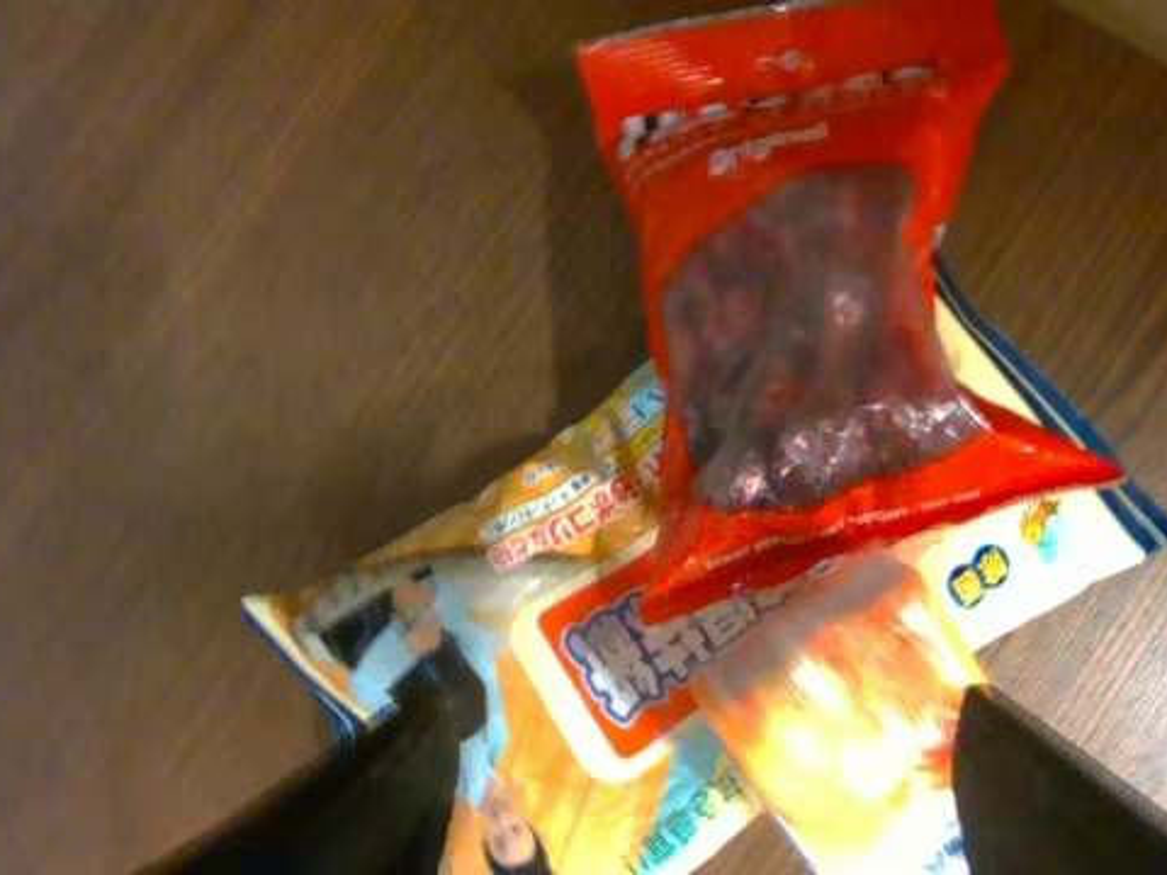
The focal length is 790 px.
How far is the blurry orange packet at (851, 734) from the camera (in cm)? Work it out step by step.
Real size ≈ 5.0 cm
Endpoints: (759, 796), (963, 660)
Size in pixels = sqrt((963 - 759)^2 + (796 - 660)^2) = 245 px
Depth = focal length * real size / size in pixels = 790 * 5.0 / 245 = 16.1 cm
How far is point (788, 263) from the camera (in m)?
0.188
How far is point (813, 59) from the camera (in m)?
0.217
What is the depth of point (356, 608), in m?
0.200
